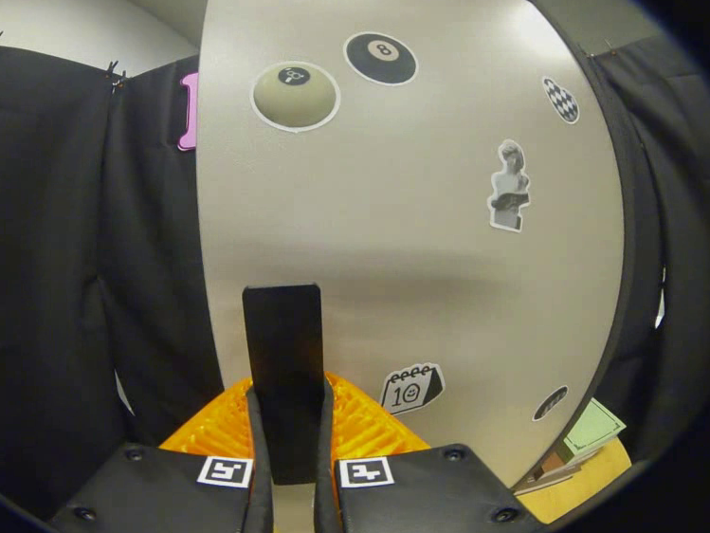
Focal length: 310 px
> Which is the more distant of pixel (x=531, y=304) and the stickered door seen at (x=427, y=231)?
pixel (x=531, y=304)
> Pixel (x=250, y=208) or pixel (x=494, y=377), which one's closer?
pixel (x=250, y=208)
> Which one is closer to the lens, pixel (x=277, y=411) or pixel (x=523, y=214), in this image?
pixel (x=277, y=411)
